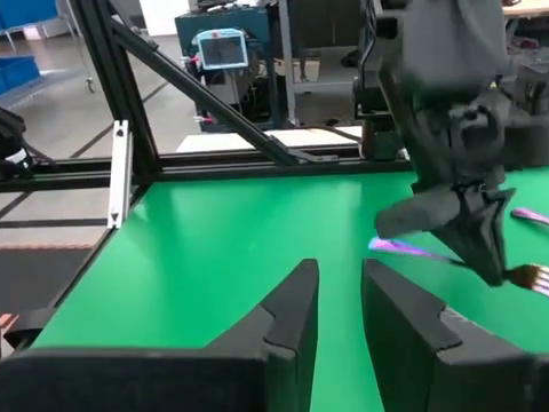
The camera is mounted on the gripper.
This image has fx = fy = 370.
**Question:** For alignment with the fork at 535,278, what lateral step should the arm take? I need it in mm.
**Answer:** right by 165

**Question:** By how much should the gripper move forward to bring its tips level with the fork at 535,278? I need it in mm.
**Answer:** 147

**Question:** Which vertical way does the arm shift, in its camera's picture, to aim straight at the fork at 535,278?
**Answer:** down

